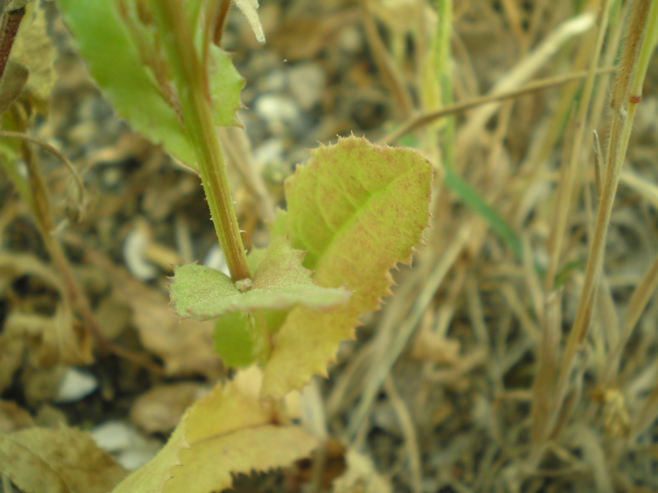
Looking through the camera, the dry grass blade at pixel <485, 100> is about 14 cm away.
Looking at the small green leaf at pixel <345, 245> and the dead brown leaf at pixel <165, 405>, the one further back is the dead brown leaf.
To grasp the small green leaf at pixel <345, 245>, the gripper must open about 2 cm.
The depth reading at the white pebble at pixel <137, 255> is 18 cm.
